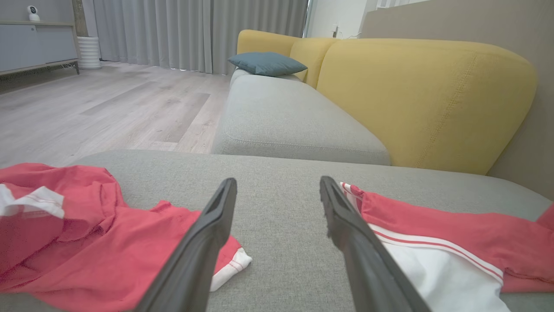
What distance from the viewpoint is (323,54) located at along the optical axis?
1.51 meters

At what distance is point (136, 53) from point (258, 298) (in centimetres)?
399.7

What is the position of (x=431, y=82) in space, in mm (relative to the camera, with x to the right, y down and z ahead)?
(444, -238, 595)

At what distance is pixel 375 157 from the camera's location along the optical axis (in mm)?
657

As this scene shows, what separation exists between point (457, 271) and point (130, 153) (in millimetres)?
521

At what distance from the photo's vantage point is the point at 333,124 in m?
0.71

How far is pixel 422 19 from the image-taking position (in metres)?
1.03

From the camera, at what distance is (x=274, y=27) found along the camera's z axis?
3199 mm

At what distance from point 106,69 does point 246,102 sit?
9.415ft

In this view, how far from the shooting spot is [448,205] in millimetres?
348

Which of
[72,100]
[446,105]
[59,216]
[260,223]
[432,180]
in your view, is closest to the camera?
[59,216]

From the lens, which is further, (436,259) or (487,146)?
(487,146)

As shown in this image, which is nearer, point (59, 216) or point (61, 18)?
point (59, 216)

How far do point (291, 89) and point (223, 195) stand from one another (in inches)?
44.73

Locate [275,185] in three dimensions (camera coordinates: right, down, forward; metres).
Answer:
(-0.004, 0.031, 0.338)

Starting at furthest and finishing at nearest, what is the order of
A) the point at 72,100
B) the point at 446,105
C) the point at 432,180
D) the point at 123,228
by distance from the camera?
1. the point at 72,100
2. the point at 446,105
3. the point at 432,180
4. the point at 123,228

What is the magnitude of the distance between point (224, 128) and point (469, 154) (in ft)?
2.42

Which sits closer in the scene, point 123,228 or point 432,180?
point 123,228

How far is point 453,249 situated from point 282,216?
19.4 centimetres

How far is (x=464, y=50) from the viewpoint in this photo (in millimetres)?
544

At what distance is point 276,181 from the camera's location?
0.35 meters

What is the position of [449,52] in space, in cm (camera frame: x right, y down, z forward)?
(48.5, -31.9, 57.4)

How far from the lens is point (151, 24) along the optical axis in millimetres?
2939
